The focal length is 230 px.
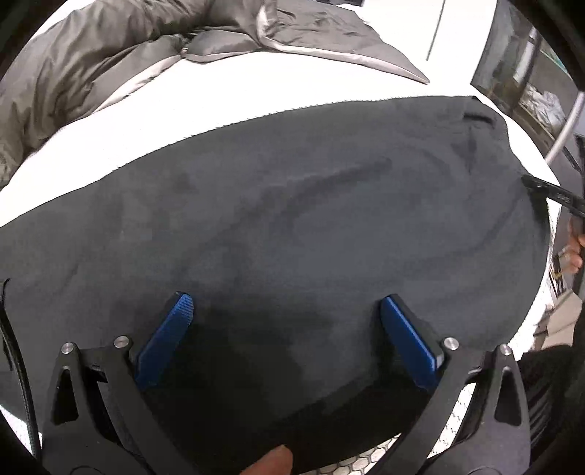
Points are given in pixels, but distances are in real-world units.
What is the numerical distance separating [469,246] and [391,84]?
1.512 ft

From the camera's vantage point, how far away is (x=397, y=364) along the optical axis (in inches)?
4.13

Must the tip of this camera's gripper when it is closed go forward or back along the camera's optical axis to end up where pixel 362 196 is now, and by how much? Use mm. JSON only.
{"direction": "forward", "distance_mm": 33}

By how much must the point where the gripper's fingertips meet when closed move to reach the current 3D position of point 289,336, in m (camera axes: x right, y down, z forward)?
(0.002, 0.022, -0.014)

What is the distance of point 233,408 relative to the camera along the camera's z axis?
0.09m

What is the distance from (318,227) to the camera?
0.15 m

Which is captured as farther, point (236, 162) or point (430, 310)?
point (236, 162)

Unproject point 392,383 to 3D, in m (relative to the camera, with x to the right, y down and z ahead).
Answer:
(0.062, 0.086, 0.098)

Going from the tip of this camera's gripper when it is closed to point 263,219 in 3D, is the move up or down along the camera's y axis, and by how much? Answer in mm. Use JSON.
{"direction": "up", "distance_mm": 46}

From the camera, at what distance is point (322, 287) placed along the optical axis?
0.13 m

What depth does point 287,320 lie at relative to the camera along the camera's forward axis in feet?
0.40

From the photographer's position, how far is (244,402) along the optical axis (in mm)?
95

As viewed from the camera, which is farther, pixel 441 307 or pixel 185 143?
pixel 185 143

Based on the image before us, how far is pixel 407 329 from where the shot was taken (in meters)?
0.08

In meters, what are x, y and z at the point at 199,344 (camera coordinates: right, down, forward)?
(-0.050, 0.063, 0.113)

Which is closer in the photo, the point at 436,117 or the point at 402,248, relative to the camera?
the point at 402,248

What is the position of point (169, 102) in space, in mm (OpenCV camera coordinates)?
(-192, -220, 289)

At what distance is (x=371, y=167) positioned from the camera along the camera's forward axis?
0.18m

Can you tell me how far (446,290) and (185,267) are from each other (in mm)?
181

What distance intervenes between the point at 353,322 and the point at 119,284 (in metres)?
0.16

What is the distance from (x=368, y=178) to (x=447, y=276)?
10.0 cm

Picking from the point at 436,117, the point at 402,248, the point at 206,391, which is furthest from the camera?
the point at 436,117

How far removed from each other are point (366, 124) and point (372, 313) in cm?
19.3

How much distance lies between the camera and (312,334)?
117mm

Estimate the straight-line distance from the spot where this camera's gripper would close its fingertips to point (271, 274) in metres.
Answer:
0.01

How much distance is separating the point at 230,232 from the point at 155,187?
0.08m

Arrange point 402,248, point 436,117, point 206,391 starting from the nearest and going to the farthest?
point 206,391 → point 402,248 → point 436,117
